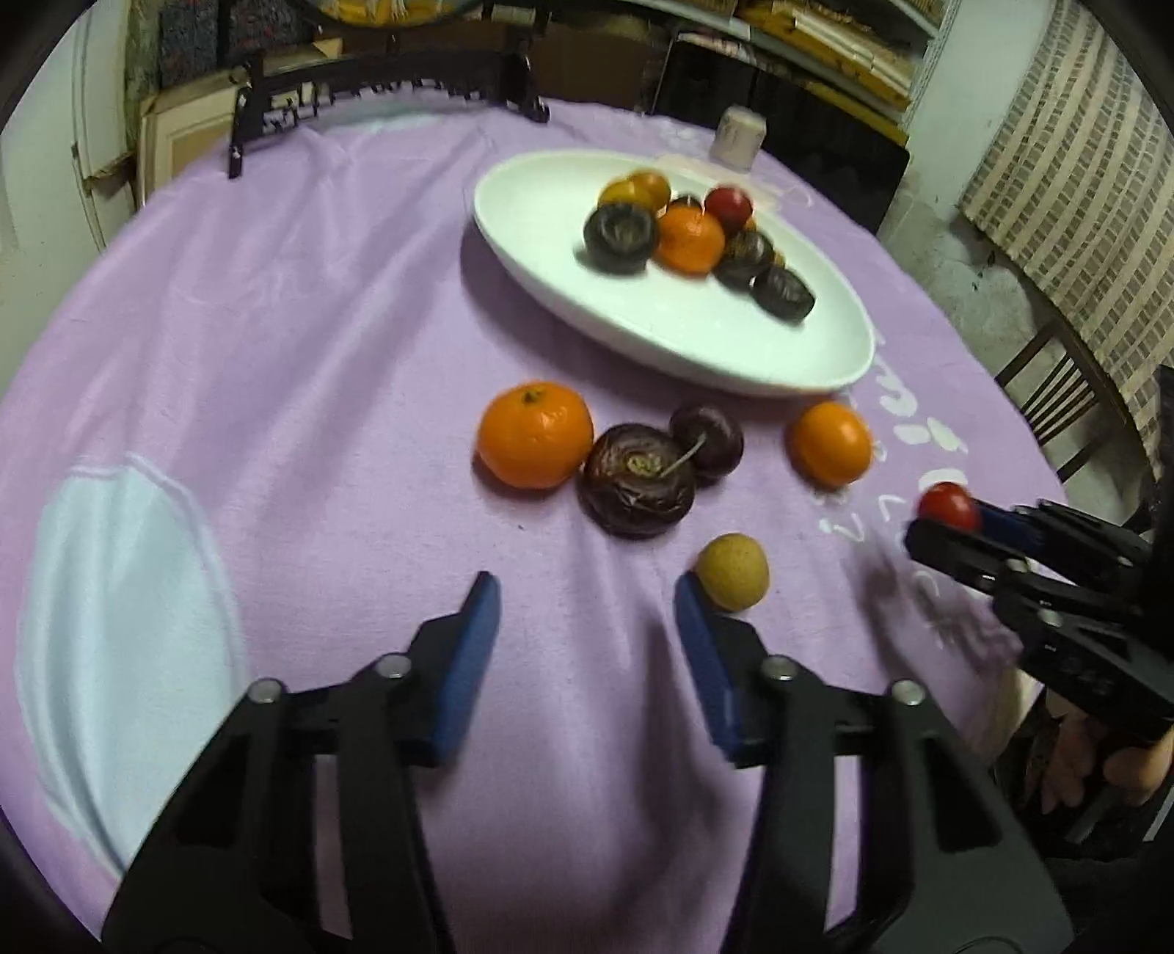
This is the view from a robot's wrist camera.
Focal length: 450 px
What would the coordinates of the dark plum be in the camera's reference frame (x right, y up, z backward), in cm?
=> 4.4, 0.9, -16.2
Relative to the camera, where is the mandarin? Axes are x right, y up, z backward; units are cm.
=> -1.6, 0.9, -13.7
